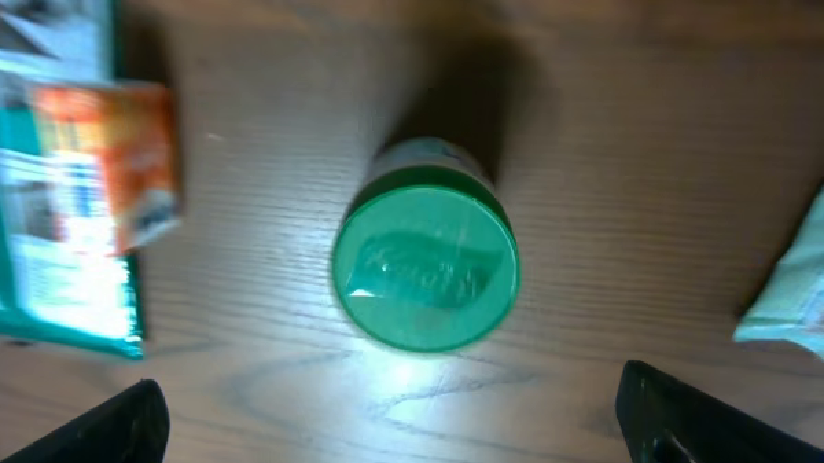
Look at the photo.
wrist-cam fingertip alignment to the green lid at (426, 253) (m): right 0.015, up 0.006
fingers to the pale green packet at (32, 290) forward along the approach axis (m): 0.150
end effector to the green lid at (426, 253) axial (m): 0.064
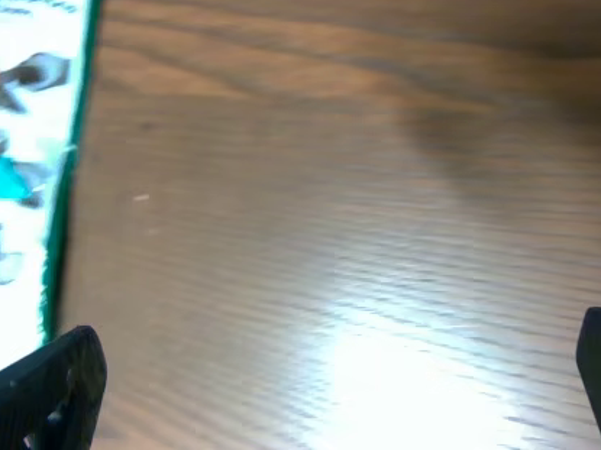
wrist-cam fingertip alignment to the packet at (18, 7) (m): left 0.167, up 0.055
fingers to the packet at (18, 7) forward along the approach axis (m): 0.192
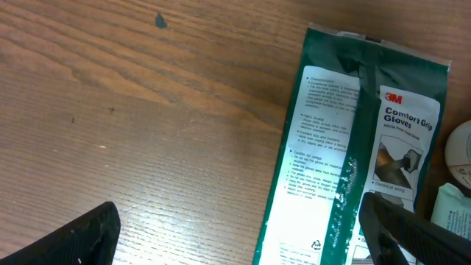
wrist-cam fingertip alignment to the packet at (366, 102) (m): right 0.116, up 0.008
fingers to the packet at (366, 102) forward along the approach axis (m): 0.129
